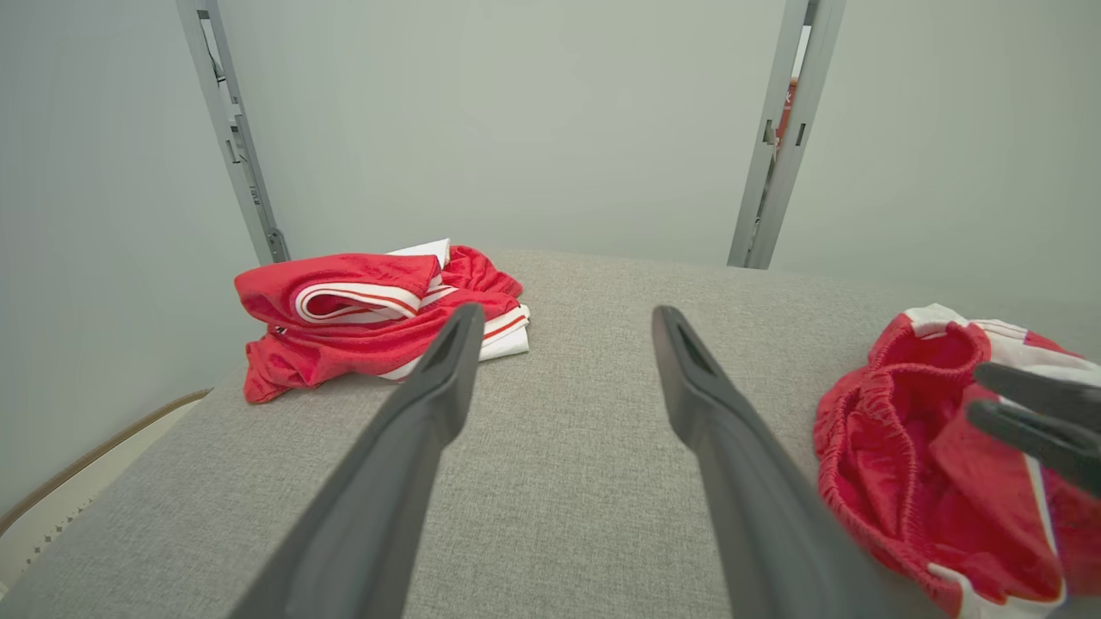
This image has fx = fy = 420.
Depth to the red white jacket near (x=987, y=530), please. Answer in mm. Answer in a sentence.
The z-distance from the camera to the red white jacket near (x=987, y=530) is 165 millimeters.

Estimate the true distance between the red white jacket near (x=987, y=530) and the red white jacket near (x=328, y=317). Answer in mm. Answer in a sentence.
As the crow flies, the red white jacket near (x=987, y=530) to the red white jacket near (x=328, y=317) is 371 millimeters.

